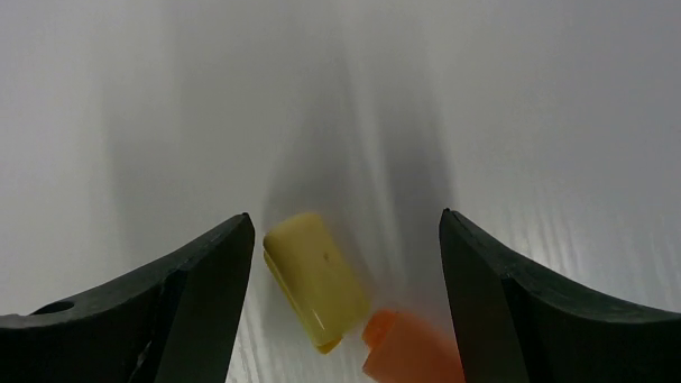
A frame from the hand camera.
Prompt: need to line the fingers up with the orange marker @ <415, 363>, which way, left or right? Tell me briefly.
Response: Right, that's it.

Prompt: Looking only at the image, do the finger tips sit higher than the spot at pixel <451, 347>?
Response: Yes.

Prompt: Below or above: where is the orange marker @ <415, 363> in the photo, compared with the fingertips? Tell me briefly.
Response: The orange marker @ <415, 363> appears below the fingertips in the photo.

